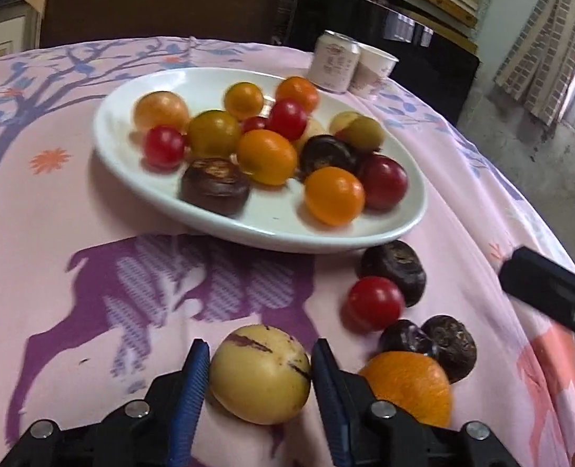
lens-to-spot at pixel (109,227) distance:
7 inches
nearer the camera, the spot at pixel (116,57) or the spot at pixel (463,364):
the spot at pixel (463,364)
d_depth(the spot at pixel (132,166), the spot at pixel (71,267)):
2 inches
depth to the spot at pixel (293,271):
7 inches
true distance the spot at pixel (109,227) to the spot at pixel (311,152):
5 inches
range to the spot at pixel (311,152):
9 inches
